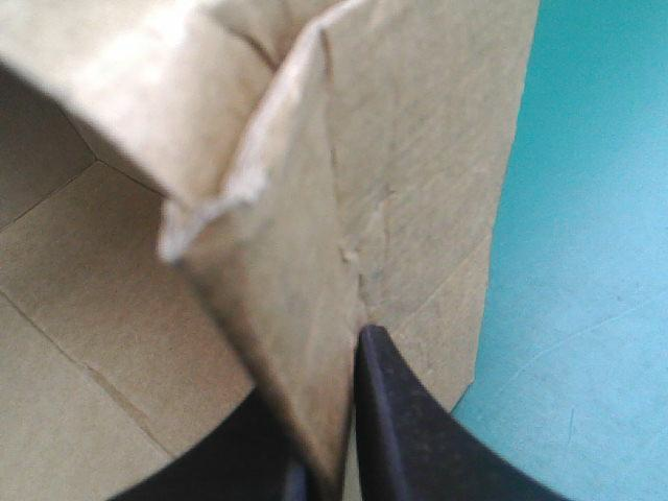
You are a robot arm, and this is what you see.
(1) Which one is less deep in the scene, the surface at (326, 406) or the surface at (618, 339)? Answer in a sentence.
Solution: In this photo, of the surface at (326, 406) and the surface at (618, 339), the one closer to the camera is the surface at (326, 406).
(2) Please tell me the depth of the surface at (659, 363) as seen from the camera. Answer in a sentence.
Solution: The camera sees the surface at (659, 363) at a depth of 20.5cm.
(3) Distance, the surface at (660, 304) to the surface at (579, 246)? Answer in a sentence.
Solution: The actual distance between the surface at (660, 304) and the surface at (579, 246) is close to 3.9cm.
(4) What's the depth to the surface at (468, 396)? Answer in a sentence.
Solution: Measured from the camera, the surface at (468, 396) is 21.6cm away.
